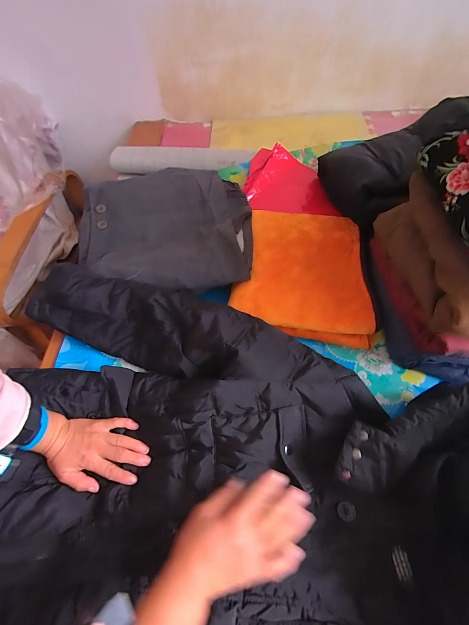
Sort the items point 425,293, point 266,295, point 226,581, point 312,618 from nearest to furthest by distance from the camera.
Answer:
point 226,581 < point 312,618 < point 425,293 < point 266,295

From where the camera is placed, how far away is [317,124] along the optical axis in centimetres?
94.6

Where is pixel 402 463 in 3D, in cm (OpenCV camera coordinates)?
(22.2, 20.0, 35.1)

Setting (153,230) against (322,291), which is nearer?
(322,291)

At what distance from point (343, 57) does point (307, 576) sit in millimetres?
1279

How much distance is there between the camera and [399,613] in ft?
1.02

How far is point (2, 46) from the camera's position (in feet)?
2.96

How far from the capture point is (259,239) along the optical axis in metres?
0.59

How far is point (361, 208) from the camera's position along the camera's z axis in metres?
0.59

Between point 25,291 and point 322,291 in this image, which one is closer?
point 322,291

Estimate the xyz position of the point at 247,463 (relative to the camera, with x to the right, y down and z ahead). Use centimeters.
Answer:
(2.0, 22.7, 39.8)

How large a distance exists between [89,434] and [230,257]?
40.6 cm

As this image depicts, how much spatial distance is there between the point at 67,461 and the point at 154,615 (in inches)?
10.03

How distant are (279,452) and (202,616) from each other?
190 mm

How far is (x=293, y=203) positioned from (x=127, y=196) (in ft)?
1.43

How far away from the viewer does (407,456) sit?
1.144 feet

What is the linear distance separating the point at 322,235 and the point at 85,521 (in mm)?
683

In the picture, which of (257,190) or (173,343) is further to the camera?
(257,190)

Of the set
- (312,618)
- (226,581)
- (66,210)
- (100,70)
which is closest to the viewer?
(226,581)

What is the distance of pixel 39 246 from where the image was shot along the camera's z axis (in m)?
1.02

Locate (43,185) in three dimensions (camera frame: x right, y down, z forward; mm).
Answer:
(-700, -463, 970)

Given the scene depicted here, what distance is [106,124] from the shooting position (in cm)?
105.1

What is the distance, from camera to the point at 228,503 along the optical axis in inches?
12.80
